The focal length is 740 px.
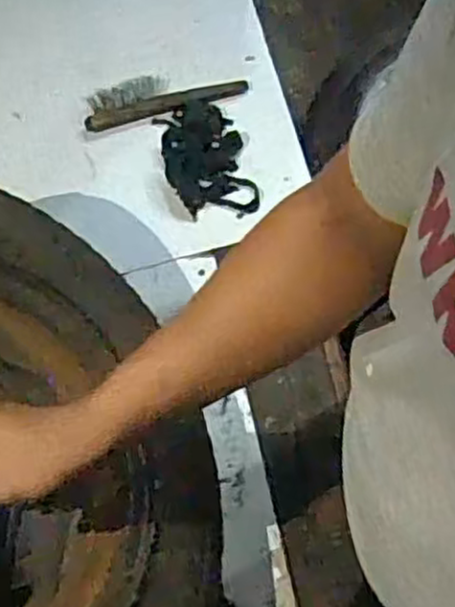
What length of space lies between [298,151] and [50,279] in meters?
0.38

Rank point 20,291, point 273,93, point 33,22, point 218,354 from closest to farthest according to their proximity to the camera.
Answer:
point 218,354 < point 20,291 < point 273,93 < point 33,22

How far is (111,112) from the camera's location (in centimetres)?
90.9

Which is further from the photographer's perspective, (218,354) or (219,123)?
(219,123)

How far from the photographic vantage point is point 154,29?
1.03 metres

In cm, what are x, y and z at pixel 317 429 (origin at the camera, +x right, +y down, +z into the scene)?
(9.3, 12.8, 76.6)

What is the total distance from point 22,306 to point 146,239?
0.24 meters

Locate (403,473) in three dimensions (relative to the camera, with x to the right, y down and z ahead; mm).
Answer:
(92, 88, 391)

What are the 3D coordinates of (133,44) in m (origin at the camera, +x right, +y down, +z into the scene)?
(-0.134, -0.370, 1.040)

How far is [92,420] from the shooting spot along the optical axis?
0.46m

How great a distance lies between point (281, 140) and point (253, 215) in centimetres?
10.9

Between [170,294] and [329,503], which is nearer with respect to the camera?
[329,503]

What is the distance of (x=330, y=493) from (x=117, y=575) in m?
0.24

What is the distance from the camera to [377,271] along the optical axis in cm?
45.6

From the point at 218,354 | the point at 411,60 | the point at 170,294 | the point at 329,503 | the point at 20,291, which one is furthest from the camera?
the point at 170,294

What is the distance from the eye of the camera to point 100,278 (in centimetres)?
69.1

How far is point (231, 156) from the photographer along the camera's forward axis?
0.88 metres

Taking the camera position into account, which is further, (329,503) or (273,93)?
(273,93)

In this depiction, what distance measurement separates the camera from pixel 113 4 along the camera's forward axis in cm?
103.8

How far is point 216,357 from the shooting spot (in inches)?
18.17

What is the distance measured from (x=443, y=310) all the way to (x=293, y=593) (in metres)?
0.50

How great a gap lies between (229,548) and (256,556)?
2.8 centimetres

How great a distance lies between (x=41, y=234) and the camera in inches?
25.98
